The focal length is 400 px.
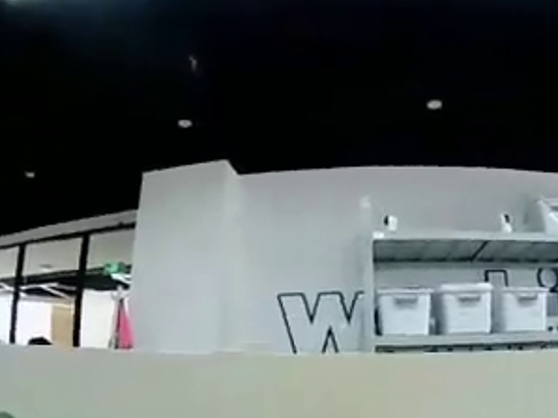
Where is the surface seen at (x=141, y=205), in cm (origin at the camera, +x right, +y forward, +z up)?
(-106.8, 298.7, 6.7)

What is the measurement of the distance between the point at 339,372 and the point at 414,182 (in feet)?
9.341

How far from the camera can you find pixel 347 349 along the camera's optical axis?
2.427 meters

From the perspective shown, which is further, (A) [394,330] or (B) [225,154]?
(B) [225,154]

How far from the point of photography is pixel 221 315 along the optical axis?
8.340 ft

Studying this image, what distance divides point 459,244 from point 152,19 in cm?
220.0

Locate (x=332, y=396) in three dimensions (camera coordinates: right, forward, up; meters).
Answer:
(0.017, 0.116, -0.060)

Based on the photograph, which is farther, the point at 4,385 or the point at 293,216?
the point at 293,216

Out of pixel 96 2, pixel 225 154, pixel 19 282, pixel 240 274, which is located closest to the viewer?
pixel 96 2

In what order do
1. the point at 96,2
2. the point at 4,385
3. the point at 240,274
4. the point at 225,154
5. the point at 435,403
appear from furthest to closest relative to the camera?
the point at 225,154 → the point at 240,274 → the point at 96,2 → the point at 4,385 → the point at 435,403

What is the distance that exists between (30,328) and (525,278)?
15.463 ft

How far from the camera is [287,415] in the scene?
0.383 feet

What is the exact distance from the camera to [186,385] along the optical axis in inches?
5.03

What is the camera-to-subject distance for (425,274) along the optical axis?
250.8 centimetres

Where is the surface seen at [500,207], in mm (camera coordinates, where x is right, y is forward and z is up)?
(1598, 2585, 93)

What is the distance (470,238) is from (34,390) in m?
2.277

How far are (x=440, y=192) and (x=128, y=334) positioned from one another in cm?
241.6

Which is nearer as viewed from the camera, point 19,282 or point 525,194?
point 525,194

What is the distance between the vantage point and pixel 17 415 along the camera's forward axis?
0.138m

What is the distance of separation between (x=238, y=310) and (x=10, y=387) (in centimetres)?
260.1

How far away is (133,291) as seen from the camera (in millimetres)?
2703

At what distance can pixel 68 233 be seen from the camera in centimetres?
382.0

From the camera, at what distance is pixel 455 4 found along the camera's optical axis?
5.810ft
